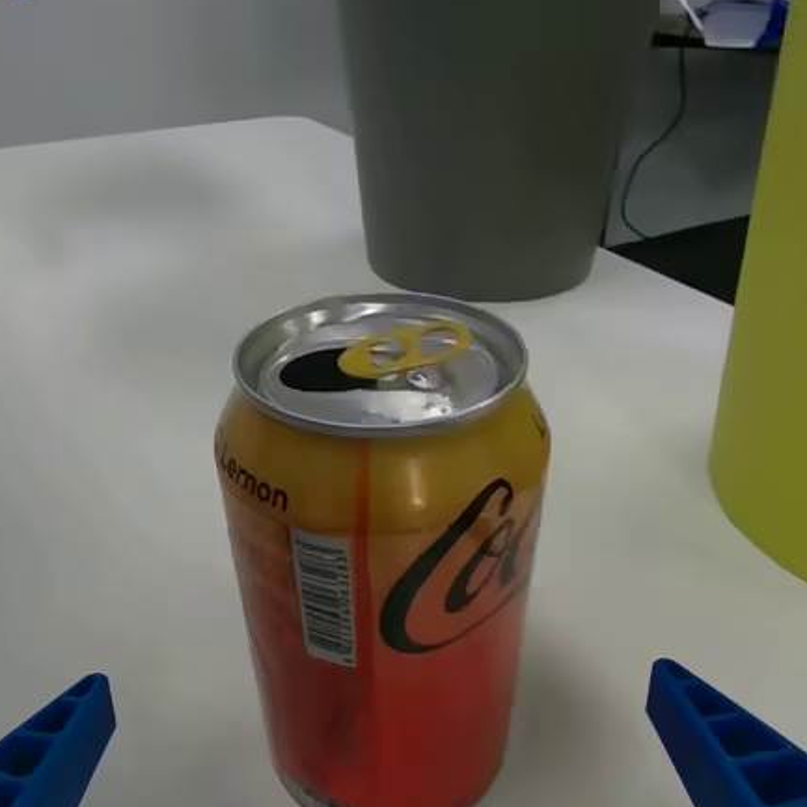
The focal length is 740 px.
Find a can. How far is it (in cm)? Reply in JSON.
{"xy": [382, 502], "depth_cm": 12.1}
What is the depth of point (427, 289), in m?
0.478
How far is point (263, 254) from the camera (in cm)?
54.7
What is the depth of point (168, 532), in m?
0.283
